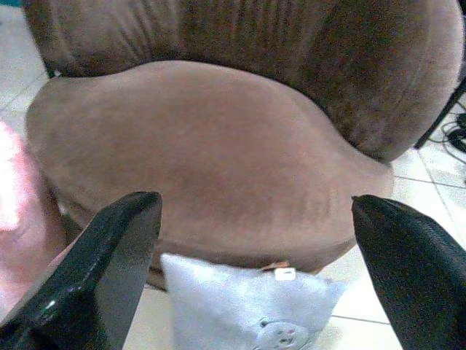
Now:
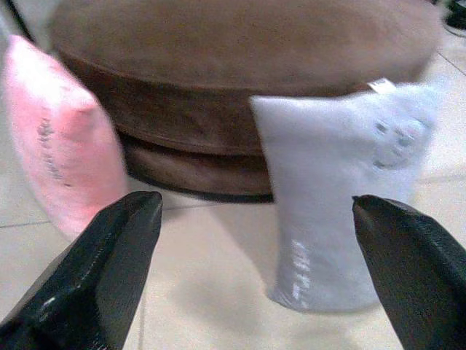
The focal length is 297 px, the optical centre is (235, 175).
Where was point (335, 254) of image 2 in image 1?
out of view
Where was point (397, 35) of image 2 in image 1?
[323, 218]
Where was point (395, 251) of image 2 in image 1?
on the gripper
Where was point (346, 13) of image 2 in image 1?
[281, 185]
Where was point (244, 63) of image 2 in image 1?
[163, 218]
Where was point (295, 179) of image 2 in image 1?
[180, 335]
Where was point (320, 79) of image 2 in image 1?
[230, 250]
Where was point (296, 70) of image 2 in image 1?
[209, 238]
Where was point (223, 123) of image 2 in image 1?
hidden
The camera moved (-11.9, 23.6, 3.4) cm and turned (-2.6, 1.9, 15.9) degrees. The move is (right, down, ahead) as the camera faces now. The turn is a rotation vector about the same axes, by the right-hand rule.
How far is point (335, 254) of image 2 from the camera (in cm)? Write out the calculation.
Same point in image 1: out of view, so can't triangulate
Depth by eye ≈ 46.5 cm
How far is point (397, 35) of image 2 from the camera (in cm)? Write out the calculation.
Same point in image 1: (323, 218)
Lens distortion: small
With the camera's turn undone = (323, 218) rotated by (2.6, -1.9, -15.9) degrees = (319, 180)
Shift in y = 180 − 35 = 145 px
Pixels from centre = 180 − 175 = 5 px
Depth = (focal length × move down − pixels from centre × move ahead) / shift = (297 × 23.6 − 5 × 3.4) / 145 = (7009.2 − 17) / 145 = 6992.2 / 145 = 48.2 cm
